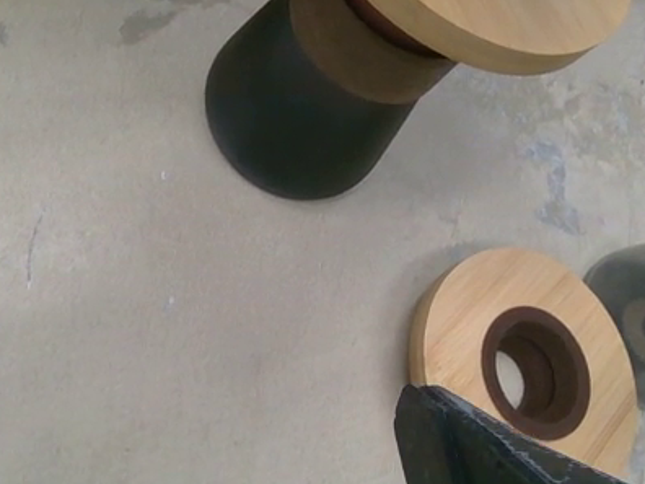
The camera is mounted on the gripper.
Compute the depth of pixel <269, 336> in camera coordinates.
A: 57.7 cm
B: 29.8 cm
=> B
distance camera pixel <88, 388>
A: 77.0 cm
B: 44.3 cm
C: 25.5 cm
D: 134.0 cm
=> C
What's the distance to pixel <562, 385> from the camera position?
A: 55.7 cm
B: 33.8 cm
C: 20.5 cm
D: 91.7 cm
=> B
